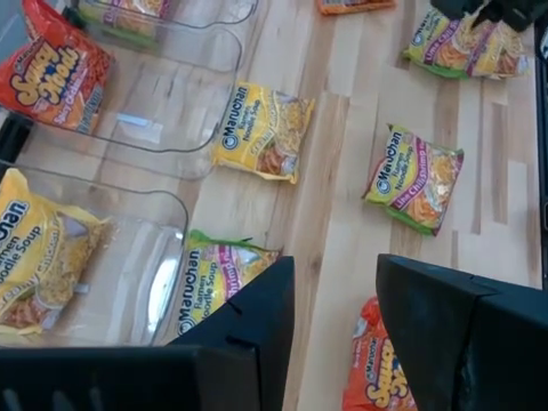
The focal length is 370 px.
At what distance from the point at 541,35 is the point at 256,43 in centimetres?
54.2

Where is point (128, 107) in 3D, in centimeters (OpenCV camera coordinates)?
(-19.8, -13.3, 52.0)

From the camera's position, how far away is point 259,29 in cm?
59.0

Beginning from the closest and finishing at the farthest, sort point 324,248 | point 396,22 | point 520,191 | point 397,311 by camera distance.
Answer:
point 397,311 < point 324,248 < point 520,191 < point 396,22

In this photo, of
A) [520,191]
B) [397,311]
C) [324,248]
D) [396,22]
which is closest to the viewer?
[397,311]

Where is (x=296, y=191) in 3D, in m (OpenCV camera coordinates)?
(0.031, -0.019, 0.506)

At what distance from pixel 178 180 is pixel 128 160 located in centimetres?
7.0

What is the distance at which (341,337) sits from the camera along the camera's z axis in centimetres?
44.9

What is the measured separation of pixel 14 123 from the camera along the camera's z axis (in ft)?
1.577

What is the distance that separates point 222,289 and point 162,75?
32.2 cm

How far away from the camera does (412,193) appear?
478 millimetres

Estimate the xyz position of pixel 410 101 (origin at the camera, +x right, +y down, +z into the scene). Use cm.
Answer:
(21.7, -16.6, 57.4)

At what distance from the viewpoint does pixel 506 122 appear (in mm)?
581

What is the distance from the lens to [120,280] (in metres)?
0.447

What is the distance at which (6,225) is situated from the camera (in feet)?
1.157

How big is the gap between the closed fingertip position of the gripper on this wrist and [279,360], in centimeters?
3.9

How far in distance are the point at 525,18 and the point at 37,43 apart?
57.1 centimetres

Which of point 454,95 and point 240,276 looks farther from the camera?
point 454,95

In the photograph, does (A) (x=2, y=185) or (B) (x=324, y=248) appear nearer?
(A) (x=2, y=185)

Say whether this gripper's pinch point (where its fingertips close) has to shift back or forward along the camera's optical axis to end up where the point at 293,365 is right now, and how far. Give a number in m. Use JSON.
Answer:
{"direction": "forward", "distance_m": 0.326}

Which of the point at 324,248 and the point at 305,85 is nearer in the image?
the point at 324,248

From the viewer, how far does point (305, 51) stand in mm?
584

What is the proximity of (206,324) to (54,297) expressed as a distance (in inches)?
15.83

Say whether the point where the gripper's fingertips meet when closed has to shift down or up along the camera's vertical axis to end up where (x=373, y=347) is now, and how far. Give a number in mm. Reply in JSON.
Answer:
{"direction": "down", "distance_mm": 137}

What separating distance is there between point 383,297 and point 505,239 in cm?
51.7

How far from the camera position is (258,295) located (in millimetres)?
78

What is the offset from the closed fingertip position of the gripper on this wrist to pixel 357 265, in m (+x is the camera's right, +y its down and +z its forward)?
(0.093, 0.059, 0.372)
